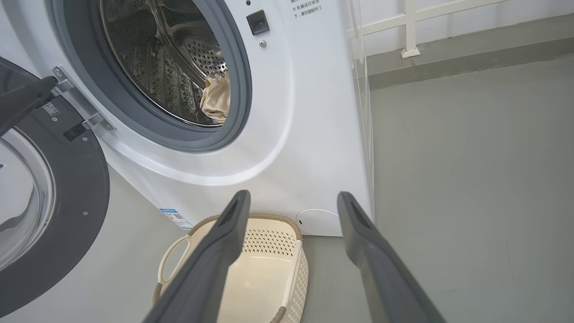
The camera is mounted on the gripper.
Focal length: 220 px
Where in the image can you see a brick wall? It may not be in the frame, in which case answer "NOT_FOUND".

NOT_FOUND

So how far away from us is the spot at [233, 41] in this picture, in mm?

268 millimeters

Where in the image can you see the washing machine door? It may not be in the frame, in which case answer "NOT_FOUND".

[67, 202]

